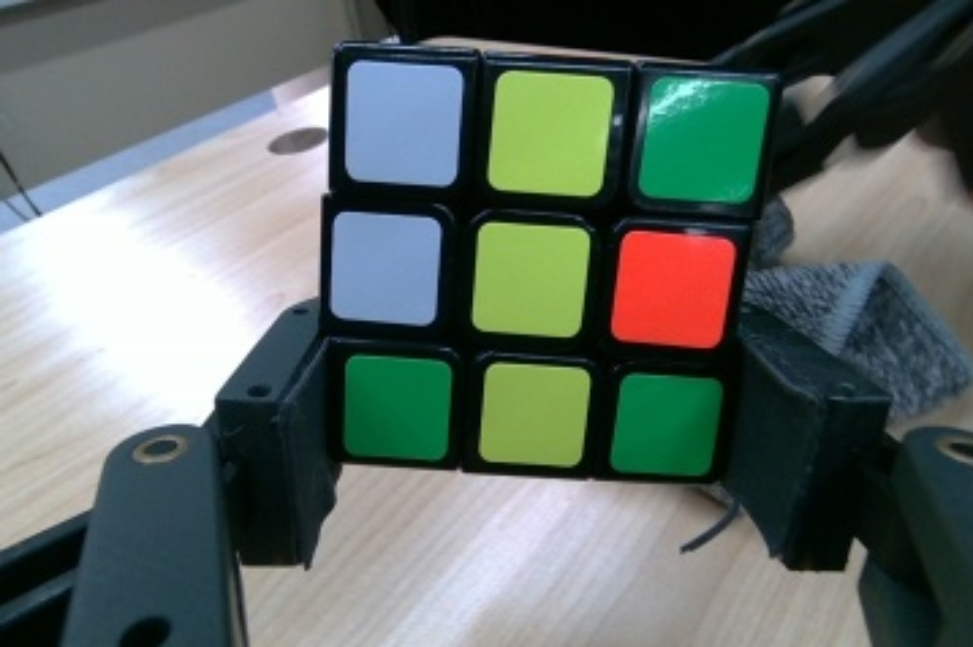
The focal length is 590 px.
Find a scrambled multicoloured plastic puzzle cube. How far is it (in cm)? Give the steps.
Pixel: (534, 259)
Endpoints: (321, 251), (742, 277)
Span in pixels = sqrt((742 - 321)^2 + (277 - 251)^2) = 422 px
Actual span: about 5.9 cm
Depth = focal length * actual span / span in pixels = 590 * 5.9 / 422 = 8.2 cm
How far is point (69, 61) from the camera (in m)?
1.29
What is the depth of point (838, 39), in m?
0.19
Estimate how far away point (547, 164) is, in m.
0.08
